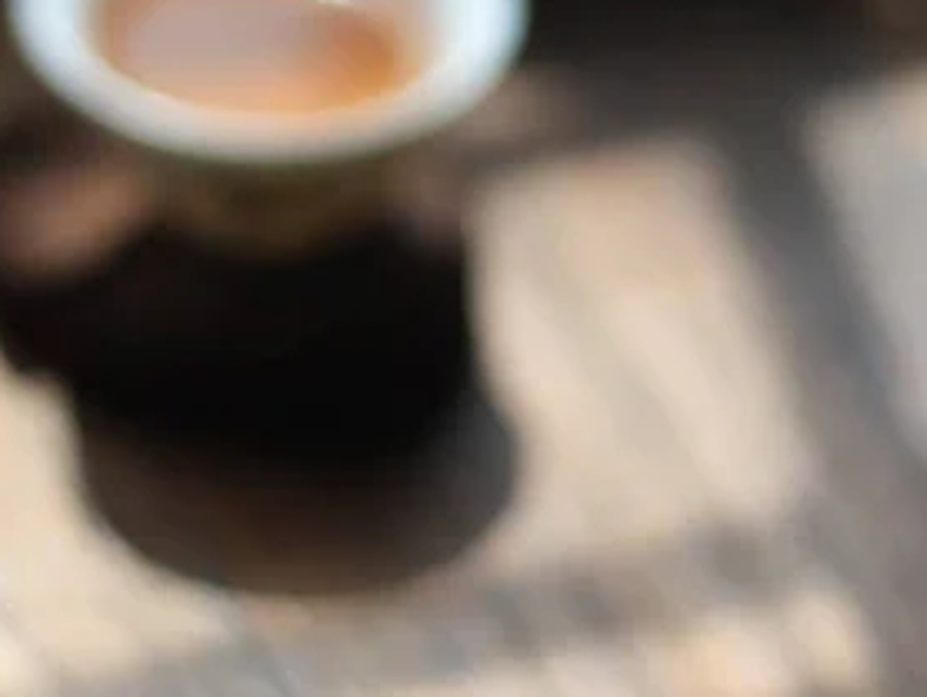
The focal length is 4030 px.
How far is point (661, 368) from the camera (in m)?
0.596
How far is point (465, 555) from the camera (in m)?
0.562
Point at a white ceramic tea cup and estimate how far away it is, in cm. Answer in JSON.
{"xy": [268, 145], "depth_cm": 56.3}
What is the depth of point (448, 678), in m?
0.541
